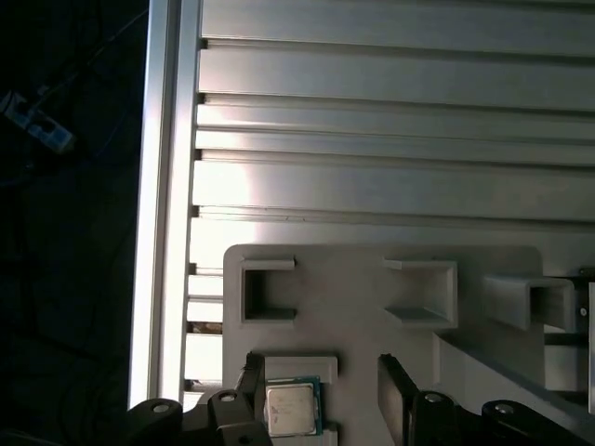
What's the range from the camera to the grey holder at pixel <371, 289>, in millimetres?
Approximately 247 millimetres.
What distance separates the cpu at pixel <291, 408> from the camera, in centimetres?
Looks like 22.9 centimetres.
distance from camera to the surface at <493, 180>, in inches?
It's 10.1 inches away.
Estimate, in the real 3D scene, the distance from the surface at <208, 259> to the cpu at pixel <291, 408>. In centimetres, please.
Straight line: 11.0 centimetres.
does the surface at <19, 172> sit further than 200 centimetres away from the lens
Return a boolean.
False
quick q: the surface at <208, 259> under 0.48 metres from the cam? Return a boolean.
True
